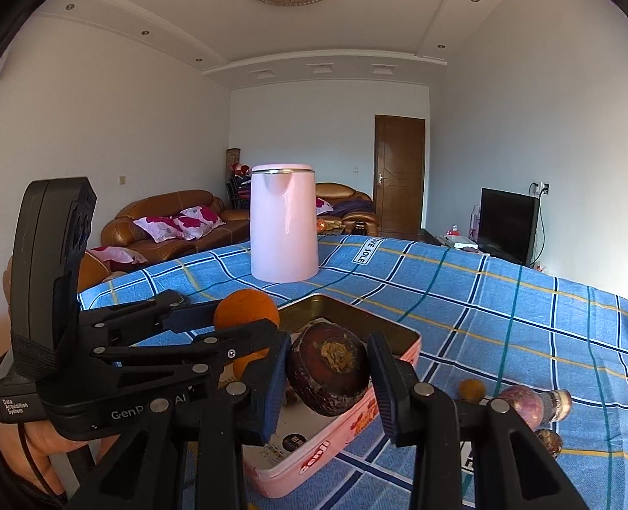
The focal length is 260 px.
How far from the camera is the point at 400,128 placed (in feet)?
12.791

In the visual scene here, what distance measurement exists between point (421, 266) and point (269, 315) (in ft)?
1.212

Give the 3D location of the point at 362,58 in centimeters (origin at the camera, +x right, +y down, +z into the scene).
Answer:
(63.7, -283.7, 292.5)

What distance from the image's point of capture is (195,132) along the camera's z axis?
10.895ft

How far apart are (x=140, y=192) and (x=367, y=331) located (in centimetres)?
317.0

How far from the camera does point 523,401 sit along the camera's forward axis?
0.418 ft

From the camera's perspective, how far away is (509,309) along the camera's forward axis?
325 mm

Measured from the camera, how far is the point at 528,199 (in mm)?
1170

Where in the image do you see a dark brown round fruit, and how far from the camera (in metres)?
(330,370), 0.096 metres

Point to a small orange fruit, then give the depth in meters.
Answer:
[471,390], 0.183 meters

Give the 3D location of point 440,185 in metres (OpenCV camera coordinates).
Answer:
(1.846, -1.060, 3.463)

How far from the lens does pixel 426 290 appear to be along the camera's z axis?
41.5cm

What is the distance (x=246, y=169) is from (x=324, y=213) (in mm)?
1626

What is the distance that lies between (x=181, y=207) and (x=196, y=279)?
2.779 metres

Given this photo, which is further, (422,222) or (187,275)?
(422,222)

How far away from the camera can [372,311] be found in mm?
366

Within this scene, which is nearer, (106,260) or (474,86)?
(106,260)

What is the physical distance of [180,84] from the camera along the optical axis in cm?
274.4

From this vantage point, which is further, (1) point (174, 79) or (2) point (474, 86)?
(1) point (174, 79)
